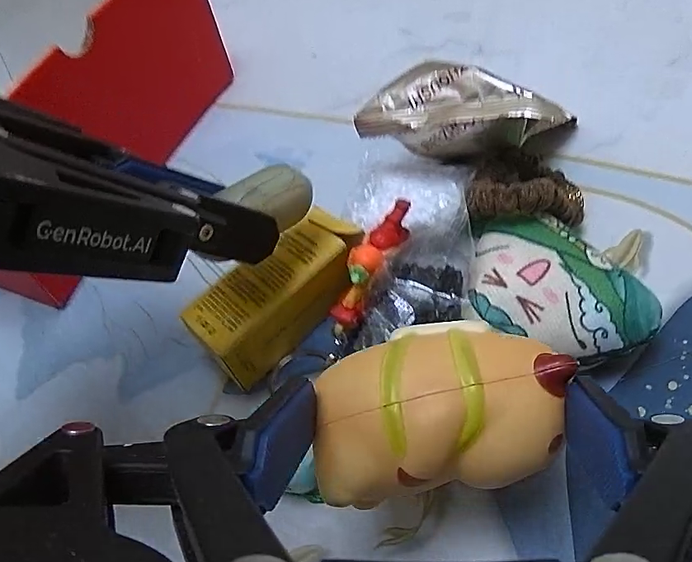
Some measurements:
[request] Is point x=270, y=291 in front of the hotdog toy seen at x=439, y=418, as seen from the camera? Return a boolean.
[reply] False
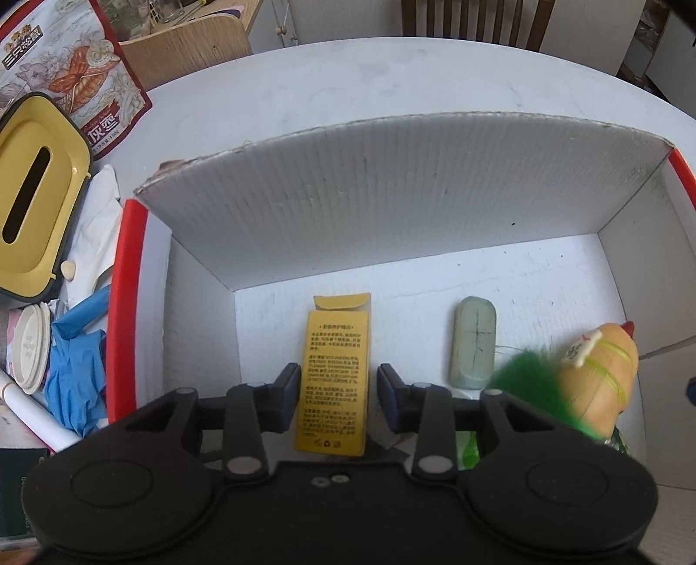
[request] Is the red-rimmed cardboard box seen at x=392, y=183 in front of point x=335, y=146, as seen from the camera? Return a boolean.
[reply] False
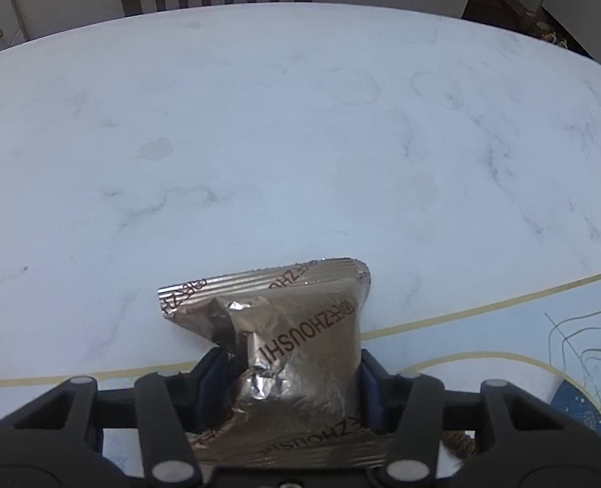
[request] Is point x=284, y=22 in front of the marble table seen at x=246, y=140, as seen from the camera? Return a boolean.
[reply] False
